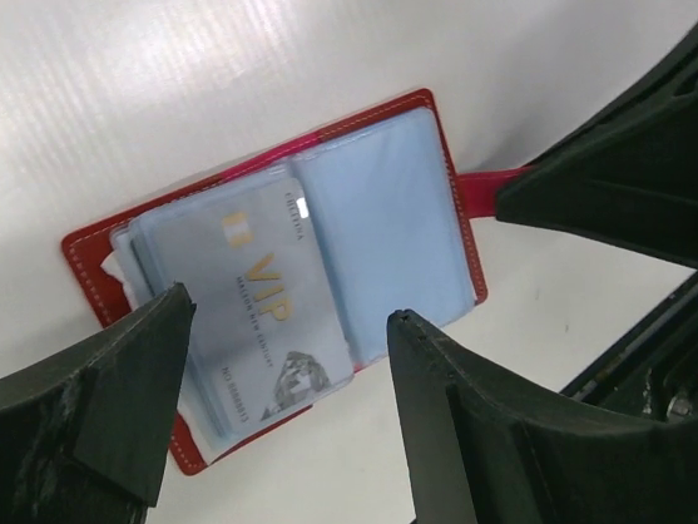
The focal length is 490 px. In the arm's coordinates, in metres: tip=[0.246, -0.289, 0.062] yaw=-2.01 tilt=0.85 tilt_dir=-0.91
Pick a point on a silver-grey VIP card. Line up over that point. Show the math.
Silver-grey VIP card: pixel (270, 350)
Spot straight below the gripper: (245, 297)
Error right in the picture ≈ 0.009 m
Error up in the picture ≈ -0.022 m
Picture right, in the arm's axes = (cos(yaw), sin(yaw)) = (cos(-2.01), sin(-2.01)) = (-0.425, -0.905)
Picture up, in the arm's axes = (-sin(yaw), cos(yaw)) = (0.905, -0.425)
Move = error right · picture right + error up · picture up = 0.009 · (-0.425, -0.905) + (-0.022) · (0.905, -0.425) = (-0.024, 0.001) m
New position = tip + move = (0.246, -0.289) + (-0.024, 0.001) = (0.222, -0.288) m
Length of the move = √((-0.024)² + 0.001²) = 0.024 m
Lined up to begin with (within 0.02 m)? 0.024 ≥ 0.02, so no
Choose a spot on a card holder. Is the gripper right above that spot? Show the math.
Card holder: pixel (372, 172)
Spot straight below the gripper: (245, 297)
Error right in the picture ≈ 0.053 m
Error up in the picture ≈ 0.046 m
Picture right, in the arm's axes = (cos(yaw), sin(yaw)) = (cos(-2.01), sin(-2.01)) = (-0.425, -0.905)
Picture up, in the arm's axes = (-sin(yaw), cos(yaw)) = (0.905, -0.425)
Move = error right · picture right + error up · picture up = 0.053 · (-0.425, -0.905) + 0.046 · (0.905, -0.425) = (0.019, -0.068) m
New position = tip + move = (0.246, -0.289) + (0.019, -0.068) = (0.265, -0.357) m
Length of the move = √(0.019² + (-0.068)²) = 0.071 m
Lined up (within 0.02 m)? 0.071 ≥ 0.02, so no
